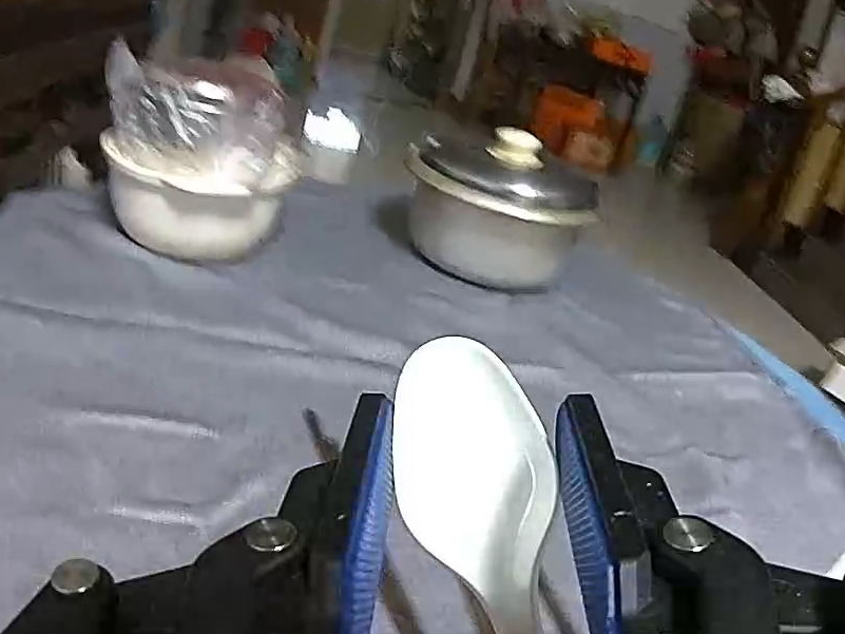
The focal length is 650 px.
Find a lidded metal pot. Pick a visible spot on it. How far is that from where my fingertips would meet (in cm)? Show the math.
Where the fingertips would meet: pixel (466, 416), depth: about 13.1 cm
Lidded metal pot: pixel (497, 209), depth: about 58.2 cm
Forward = object depth - fingertip depth = 58.2 - 13.1 = 45.1 cm
Right of the fingertips: about 2.7 cm
Down from the fingertips: about -6.9 cm
Distance = sqrt(forward^2 + right^2 + down^2) = sqrt(45.1^2 + 2.7^2 + (-6.9)^2) = 45.7 cm
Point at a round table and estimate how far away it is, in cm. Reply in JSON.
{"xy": [70, 367], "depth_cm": 34.1}
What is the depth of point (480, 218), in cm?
60.1
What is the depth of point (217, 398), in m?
0.368
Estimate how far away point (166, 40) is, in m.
2.178
